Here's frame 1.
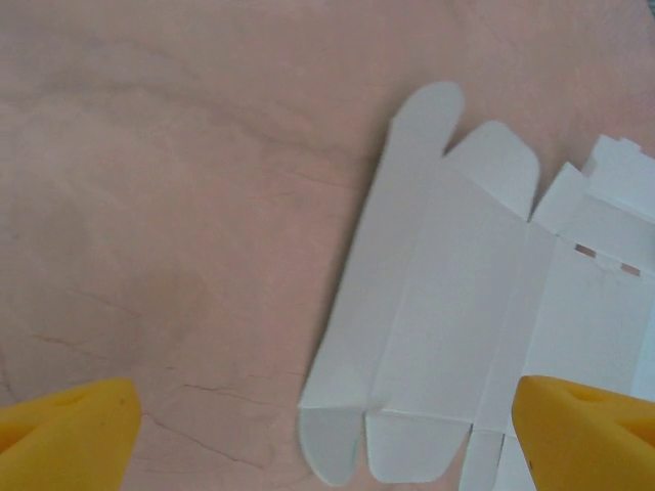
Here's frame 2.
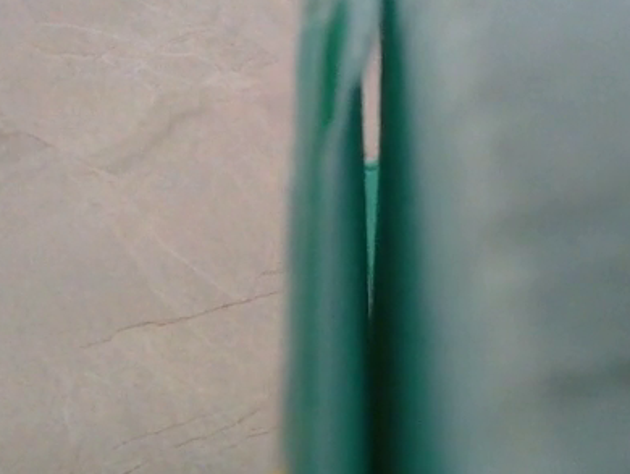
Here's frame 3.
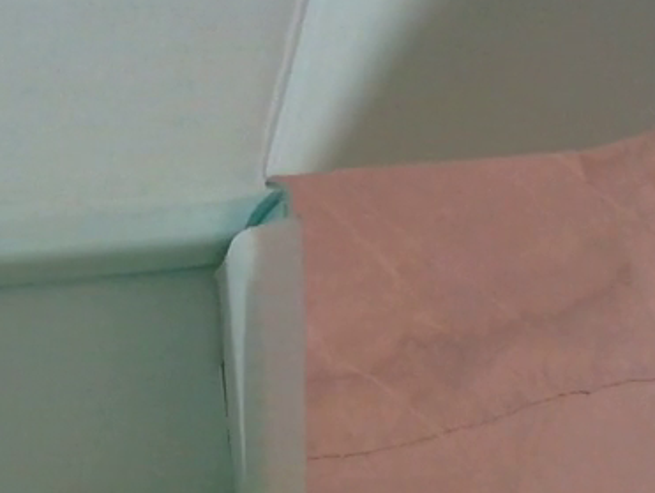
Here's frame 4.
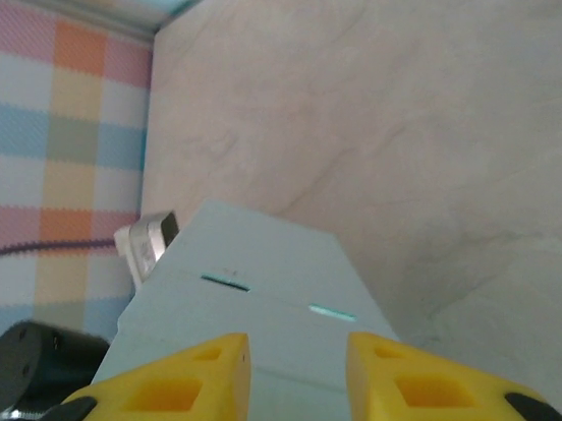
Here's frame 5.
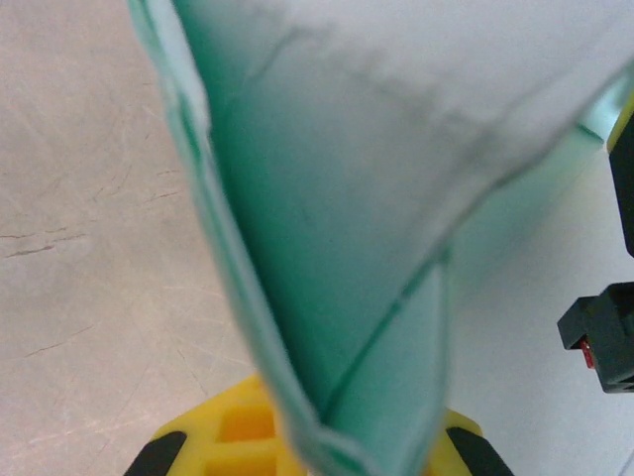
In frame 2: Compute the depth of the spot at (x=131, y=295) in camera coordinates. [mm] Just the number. 171
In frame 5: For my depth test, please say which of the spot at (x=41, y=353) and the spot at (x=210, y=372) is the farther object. spot at (x=210, y=372)
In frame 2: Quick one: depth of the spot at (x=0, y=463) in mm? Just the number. 142
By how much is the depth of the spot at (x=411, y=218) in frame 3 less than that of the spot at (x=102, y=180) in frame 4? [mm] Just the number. 666
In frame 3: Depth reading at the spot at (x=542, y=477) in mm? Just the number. 131
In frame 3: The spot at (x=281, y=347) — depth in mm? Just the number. 108
